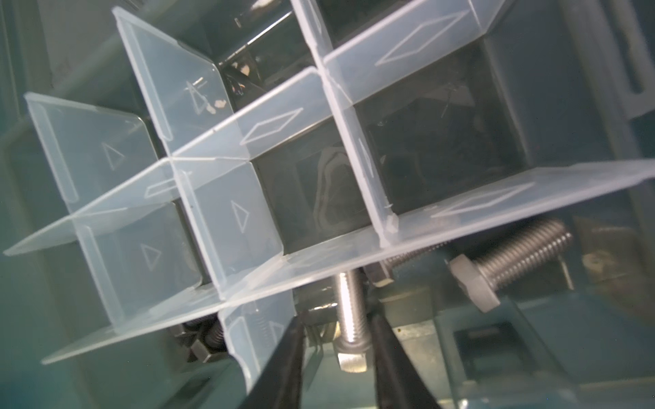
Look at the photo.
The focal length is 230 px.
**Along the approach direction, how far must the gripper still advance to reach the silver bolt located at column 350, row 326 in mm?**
17 millimetres

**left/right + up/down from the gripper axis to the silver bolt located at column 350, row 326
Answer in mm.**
8 millimetres right; 21 millimetres down

